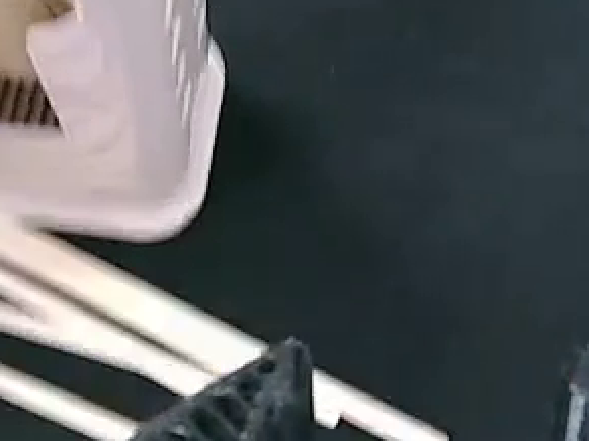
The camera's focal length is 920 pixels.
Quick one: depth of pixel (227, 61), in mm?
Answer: 297 mm
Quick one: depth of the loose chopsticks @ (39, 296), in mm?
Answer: 279 mm
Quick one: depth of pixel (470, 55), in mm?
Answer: 296 mm
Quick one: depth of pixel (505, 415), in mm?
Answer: 270 mm
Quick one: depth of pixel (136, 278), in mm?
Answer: 281 mm
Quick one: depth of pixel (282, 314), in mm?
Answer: 279 mm
